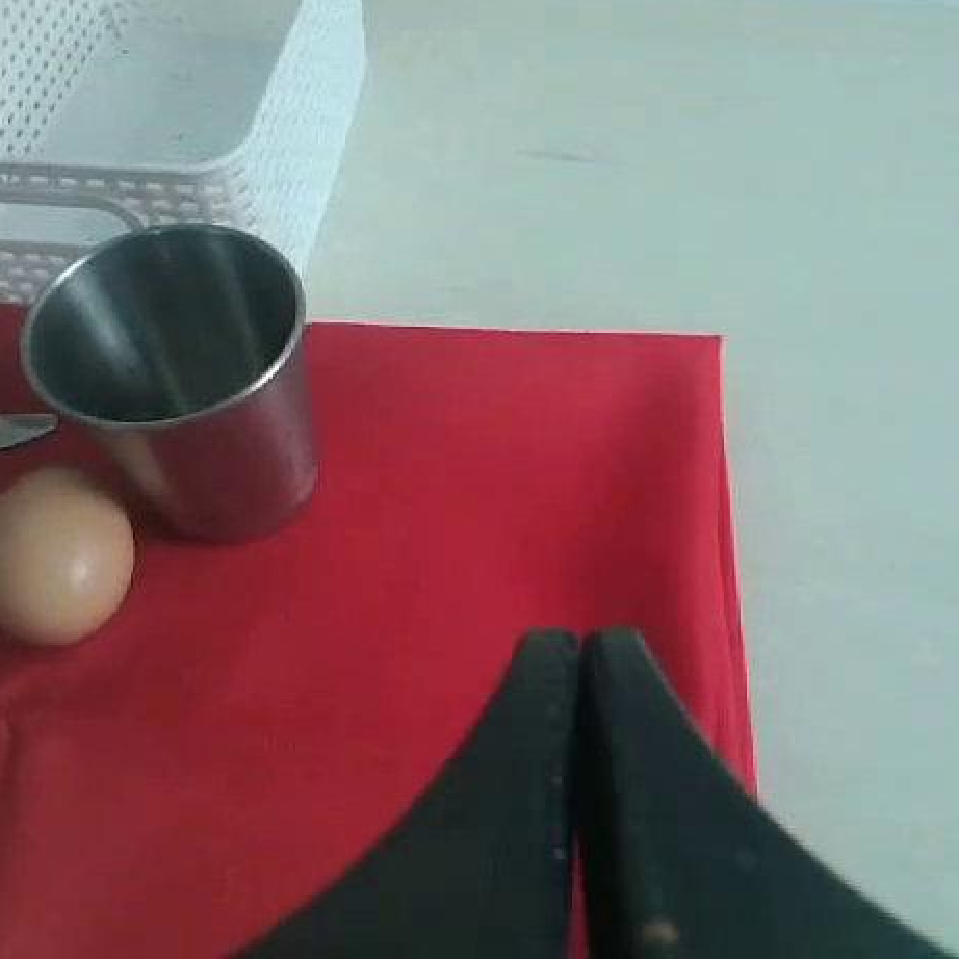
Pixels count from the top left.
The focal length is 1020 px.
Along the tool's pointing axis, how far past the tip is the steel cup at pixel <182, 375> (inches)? roughly 9.2 inches
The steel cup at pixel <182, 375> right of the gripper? no
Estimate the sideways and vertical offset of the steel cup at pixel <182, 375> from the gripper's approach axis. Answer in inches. 5.1 inches to the left / 1.4 inches down
